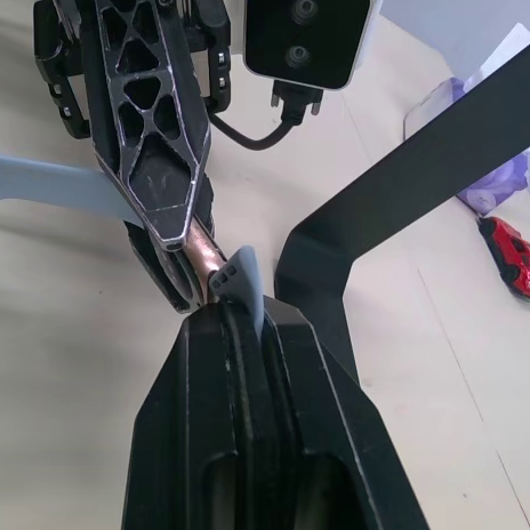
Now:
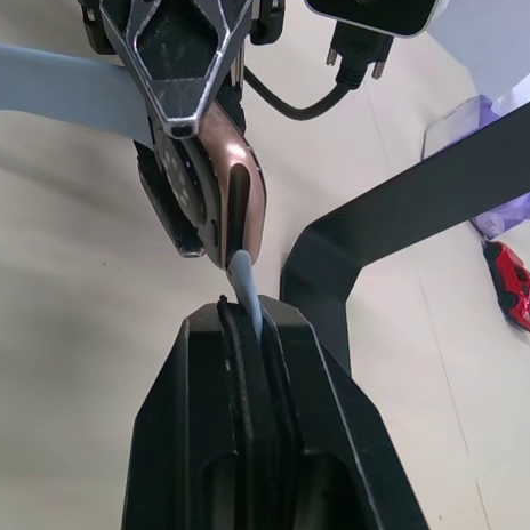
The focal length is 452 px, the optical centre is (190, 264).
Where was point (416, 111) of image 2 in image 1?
[392, 102]
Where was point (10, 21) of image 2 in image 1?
out of view
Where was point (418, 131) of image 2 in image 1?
[397, 121]
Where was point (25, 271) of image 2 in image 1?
[35, 312]
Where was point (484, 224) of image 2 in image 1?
[476, 202]
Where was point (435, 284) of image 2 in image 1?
[432, 267]
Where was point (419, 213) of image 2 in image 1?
[394, 204]
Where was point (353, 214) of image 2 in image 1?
[333, 214]
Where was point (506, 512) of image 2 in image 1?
out of view
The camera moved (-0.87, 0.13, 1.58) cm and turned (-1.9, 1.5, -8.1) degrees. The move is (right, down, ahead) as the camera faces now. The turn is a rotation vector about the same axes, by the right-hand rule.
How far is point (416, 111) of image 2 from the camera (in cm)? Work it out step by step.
Match in image 1: (392, 102)
Lens distortion: small
Corrected for the turn = (392, 102) rotated by (1.9, -1.5, 8.1) degrees = (402, 116)
Shift in x = 402 − 416 = -14 px
Pixels from centre = 402 − 190 = 212 px
Depth = (focal length × move right − pixels from centre × move ahead) ÷ shift = (452 × (-0.87) − 212 × 1.58) ÷ (-14) = (-393.24 − 334.96) ÷ (-14) = -728.2 ÷ (-14) = 52.0 cm
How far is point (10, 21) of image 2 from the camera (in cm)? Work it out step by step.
Match in image 1: out of view, so can't triangulate
Estimated depth ≈ 20.7 cm
